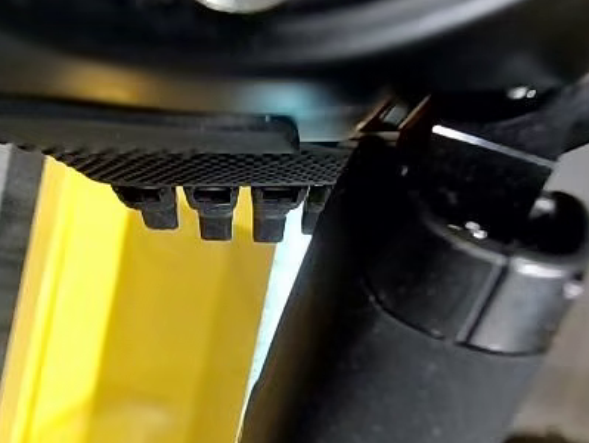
lens-to-point x=108, y=309 distance	21.2 in
estimated 3D distance, point x=105, y=154 to point x=425, y=399	2.7 in
measured depth of point x=425, y=399	2.7 in
point x=108, y=143 depth	2.9 in
point x=313, y=265 depth	2.9 in
range point x=108, y=143 to point x=108, y=309	20.5 in
